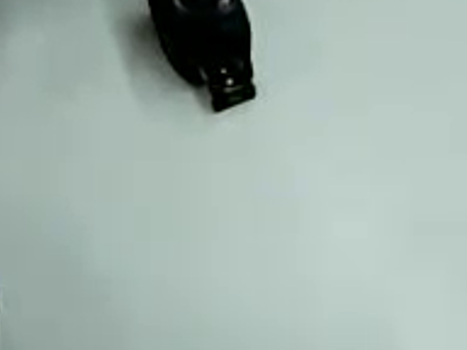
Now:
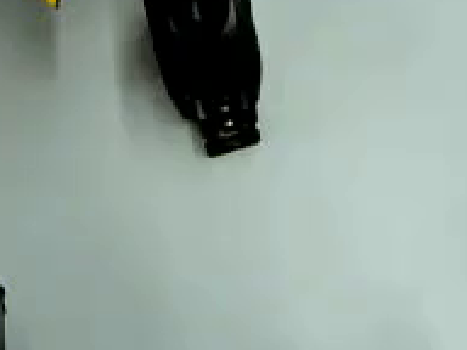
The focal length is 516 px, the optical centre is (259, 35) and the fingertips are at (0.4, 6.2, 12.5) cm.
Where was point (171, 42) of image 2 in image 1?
[172, 17]
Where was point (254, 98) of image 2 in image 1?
[247, 59]
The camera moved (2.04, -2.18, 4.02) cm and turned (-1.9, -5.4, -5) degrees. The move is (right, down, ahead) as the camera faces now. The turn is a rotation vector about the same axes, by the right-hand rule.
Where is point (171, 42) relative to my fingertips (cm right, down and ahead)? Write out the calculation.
In image 1: (172, 17)
Lens distortion: small
Without the rotation = (172, 17) rotated by (1.9, 5.4, 5) degrees = (224, -5)
Parallax in x = 224 − 171 = 53 px
Pixels from centre = 224 − 259 = -35 px
Depth = (focal length × move right − pixels from centre × move ahead) ÷ parallax = (516 × 2.04 − (-35) × 4.02) ÷ 53 = (1052.64 − (-140.7)) ÷ 53 = 1193.34 ÷ 53 = 22.5 cm
Right of the camera = (x − centre x) × depth ÷ focal length = (171 − 259) × 22.5 ÷ 516 = -3.8 cm
Down from the camera = (y − centre y) × depth ÷ focal length = (42 − 35) × 22.5 ÷ 516 = 0.3 cm
From the fingertips = (right, down, depth) − fingertips = (-3.8, 0.3, 22.5) − (0.4, 6.2, 12.5) = (-4.2, -5.9, 10.0) cm
If I closed now, would that point be between the fingertips? no
